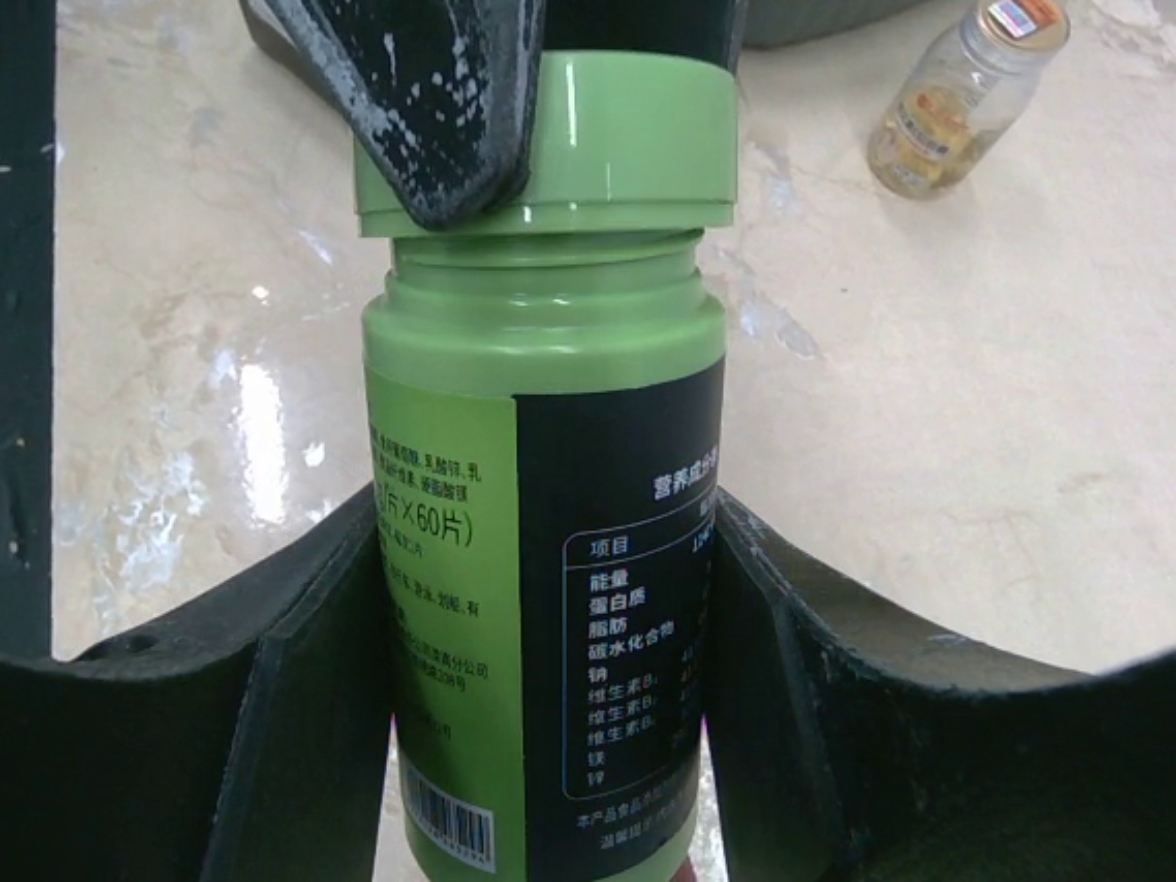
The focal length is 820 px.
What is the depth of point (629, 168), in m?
0.088
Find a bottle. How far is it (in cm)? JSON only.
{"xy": [544, 339], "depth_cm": 9.0}
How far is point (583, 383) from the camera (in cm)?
9.2
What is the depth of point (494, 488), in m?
0.095
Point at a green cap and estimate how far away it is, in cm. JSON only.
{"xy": [635, 133], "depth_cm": 8.7}
